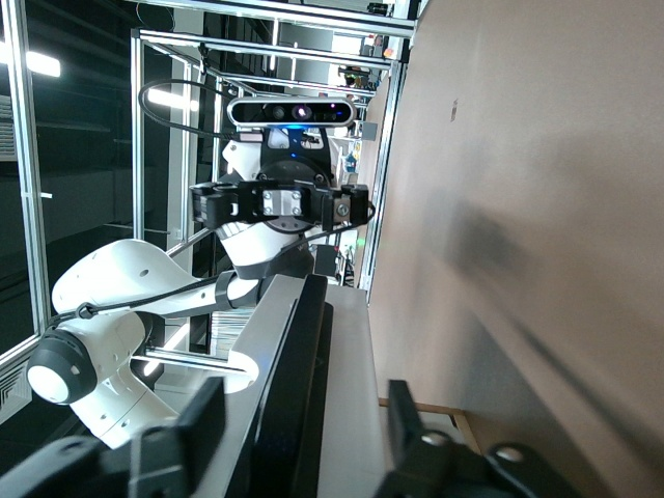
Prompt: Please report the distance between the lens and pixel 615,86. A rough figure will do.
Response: 22 centimetres from the camera.

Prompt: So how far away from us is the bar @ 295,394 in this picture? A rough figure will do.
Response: 16 centimetres.

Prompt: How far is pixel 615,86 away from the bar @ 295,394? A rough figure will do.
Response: Just about 24 centimetres.

